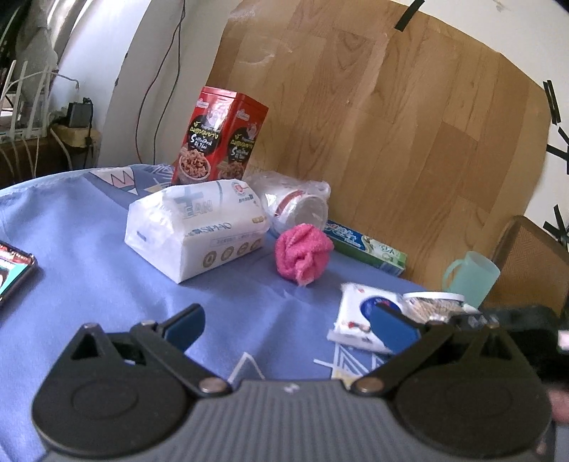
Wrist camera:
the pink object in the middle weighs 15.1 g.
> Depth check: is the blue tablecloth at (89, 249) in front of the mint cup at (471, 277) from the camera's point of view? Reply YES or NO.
YES
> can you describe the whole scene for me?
a black gripper reaches over a table covered in blue cloth, with various packaged items and a small pink object spread out on it. a tall red box stands toward the back left, and large brown wooden panels rise behind the table. the walls are pale and there's some wiring on the left.
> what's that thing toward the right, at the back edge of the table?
it's a pale teal mug with a handle.
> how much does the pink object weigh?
15.1 g
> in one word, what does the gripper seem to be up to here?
picking
